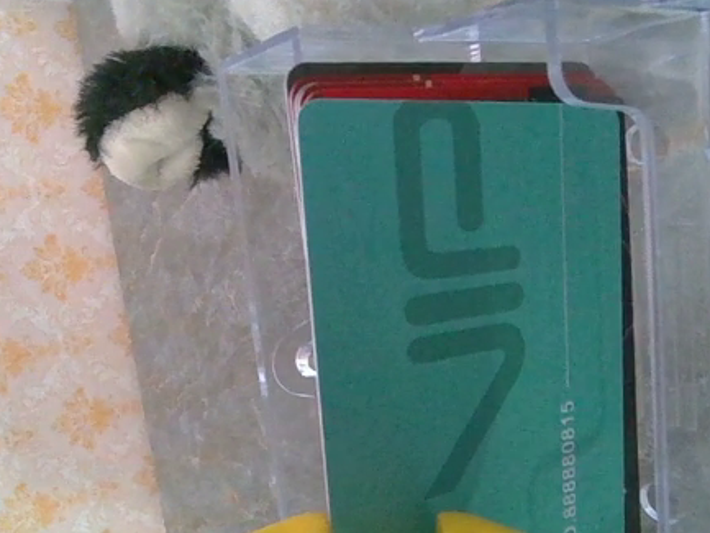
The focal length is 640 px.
The surface at (455, 502) has a depth from the camera of 9 cm.
The depth of the surface at (89, 340) is 61 cm.
The photo places the surface at (527, 327) at a depth of 10 cm.
